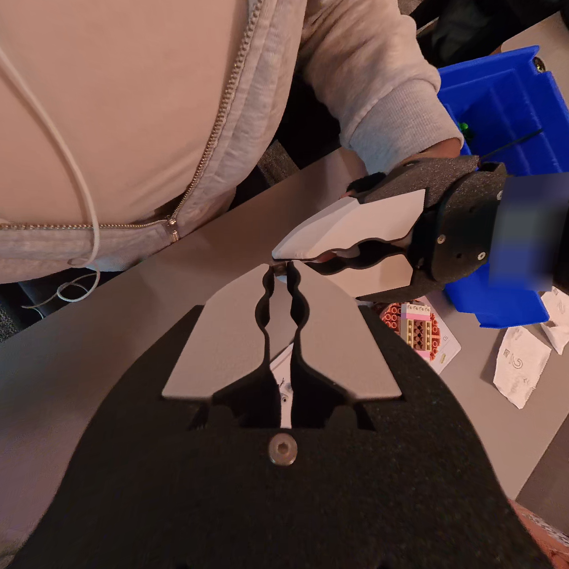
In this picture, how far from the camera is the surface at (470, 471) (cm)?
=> about 4.9 cm
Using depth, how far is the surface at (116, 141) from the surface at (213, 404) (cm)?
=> about 13.1 cm
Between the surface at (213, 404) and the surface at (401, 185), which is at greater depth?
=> the surface at (401, 185)
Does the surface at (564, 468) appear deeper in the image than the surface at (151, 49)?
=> yes
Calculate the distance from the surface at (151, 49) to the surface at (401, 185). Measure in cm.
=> about 13.1 cm
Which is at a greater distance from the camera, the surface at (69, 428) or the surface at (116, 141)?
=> the surface at (69, 428)
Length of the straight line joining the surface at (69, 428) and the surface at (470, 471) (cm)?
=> about 30.2 cm
